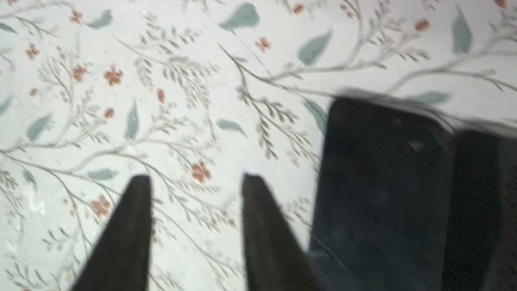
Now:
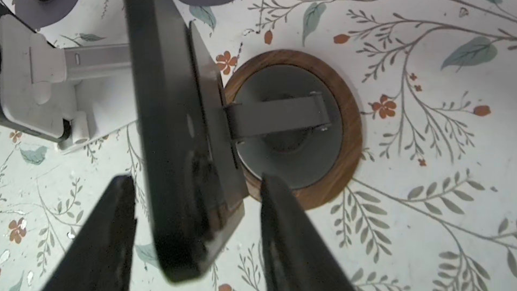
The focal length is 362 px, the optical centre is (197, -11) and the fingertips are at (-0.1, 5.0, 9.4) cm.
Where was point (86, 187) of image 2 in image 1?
[160, 14]
